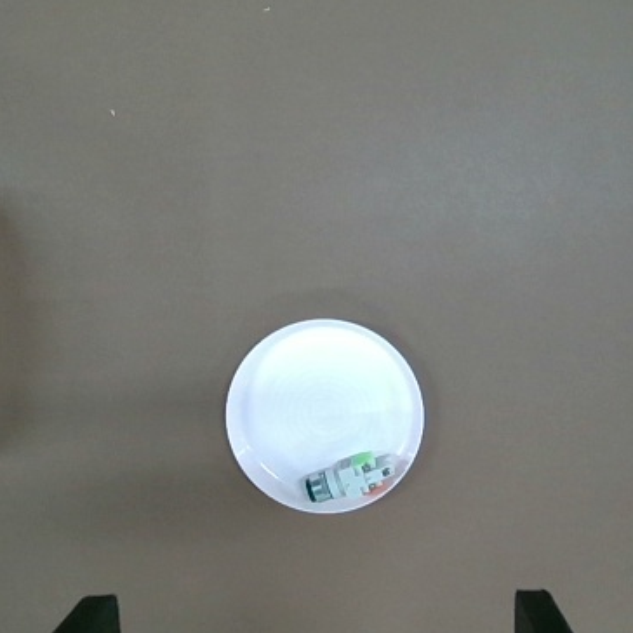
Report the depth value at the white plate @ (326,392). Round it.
Relative to the camera, the white plate @ (326,392) sits at a depth of 64 cm.
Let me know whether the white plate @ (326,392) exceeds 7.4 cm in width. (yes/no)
Yes
